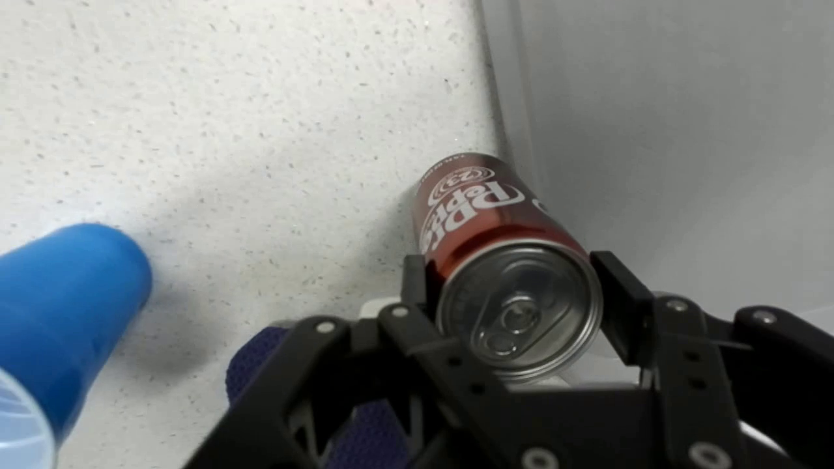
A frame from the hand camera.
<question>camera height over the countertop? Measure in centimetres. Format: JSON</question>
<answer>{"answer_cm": 25.4}</answer>
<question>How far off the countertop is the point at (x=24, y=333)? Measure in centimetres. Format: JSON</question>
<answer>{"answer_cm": 10.1}</answer>
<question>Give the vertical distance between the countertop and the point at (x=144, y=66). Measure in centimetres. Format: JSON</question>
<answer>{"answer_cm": 0.0}</answer>
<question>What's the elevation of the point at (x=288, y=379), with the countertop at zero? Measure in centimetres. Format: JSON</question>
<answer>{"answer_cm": 17.5}</answer>
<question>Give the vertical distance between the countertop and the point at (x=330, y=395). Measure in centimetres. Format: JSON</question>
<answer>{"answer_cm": 16.5}</answer>
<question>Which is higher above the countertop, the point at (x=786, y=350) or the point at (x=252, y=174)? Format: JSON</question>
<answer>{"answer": "point at (x=786, y=350)"}</answer>
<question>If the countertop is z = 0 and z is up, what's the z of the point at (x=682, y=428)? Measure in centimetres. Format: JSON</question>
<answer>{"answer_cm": 20.1}</answer>
